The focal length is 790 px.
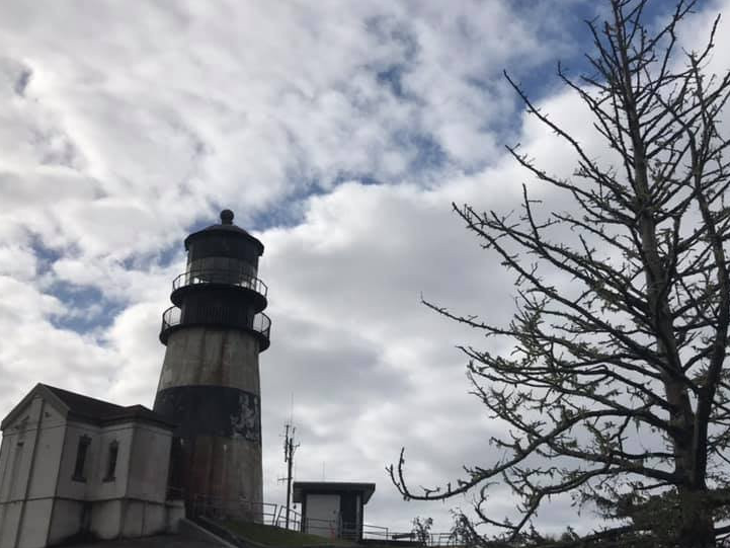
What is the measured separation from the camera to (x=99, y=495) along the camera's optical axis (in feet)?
107

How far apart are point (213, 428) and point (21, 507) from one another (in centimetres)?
842

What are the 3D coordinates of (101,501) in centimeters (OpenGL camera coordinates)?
(-1060, -919, -3244)

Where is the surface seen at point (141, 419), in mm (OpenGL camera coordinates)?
(-9330, -6091, -33479)

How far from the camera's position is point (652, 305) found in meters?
8.16

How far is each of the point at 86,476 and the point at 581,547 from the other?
28.8 meters

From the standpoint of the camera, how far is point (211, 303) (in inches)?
1548

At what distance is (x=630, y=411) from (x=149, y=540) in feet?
87.9

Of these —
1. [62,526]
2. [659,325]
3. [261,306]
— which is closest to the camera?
[659,325]

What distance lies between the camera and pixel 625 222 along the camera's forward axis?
30.5 feet

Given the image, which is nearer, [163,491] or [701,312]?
[701,312]

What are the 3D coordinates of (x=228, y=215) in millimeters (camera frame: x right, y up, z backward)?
(-7354, 3172, -42905)

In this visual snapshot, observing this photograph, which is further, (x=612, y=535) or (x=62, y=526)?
(x=62, y=526)

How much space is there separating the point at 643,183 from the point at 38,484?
1166 inches

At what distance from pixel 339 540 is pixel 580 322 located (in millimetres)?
31640

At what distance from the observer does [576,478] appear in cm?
849

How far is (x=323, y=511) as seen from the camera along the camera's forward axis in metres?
41.1

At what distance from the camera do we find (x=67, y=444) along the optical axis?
32591 millimetres

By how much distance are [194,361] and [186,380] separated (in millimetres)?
992

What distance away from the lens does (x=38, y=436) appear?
109 ft

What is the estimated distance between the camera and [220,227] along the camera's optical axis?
40.9 m

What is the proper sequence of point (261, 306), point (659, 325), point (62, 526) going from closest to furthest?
point (659, 325) → point (62, 526) → point (261, 306)

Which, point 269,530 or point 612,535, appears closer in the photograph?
point 612,535
